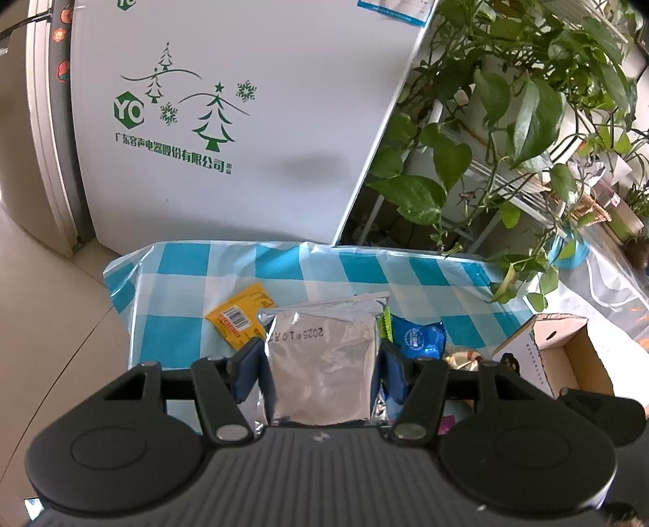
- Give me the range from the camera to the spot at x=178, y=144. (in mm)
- It's about 341 mm away.
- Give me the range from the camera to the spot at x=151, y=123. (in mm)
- Depth: 326 mm.
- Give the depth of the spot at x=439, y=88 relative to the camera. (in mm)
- Looks like 334 mm.
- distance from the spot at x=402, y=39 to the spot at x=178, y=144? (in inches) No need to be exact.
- Around 12 in, point to point.
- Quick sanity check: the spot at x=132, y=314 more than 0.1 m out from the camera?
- Yes.
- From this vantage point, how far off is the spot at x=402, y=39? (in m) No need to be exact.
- Close to 0.20 m.
